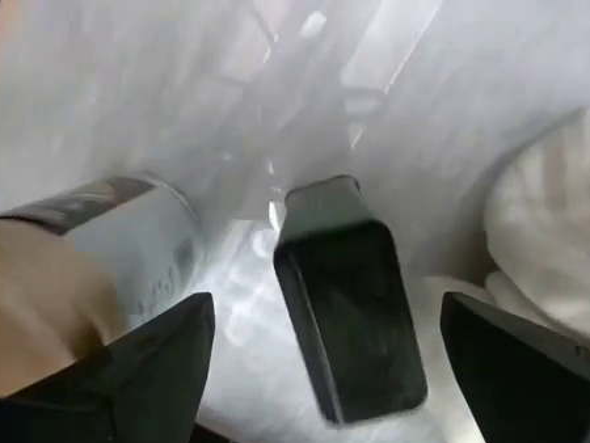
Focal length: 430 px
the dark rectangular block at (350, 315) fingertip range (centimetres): 0.5
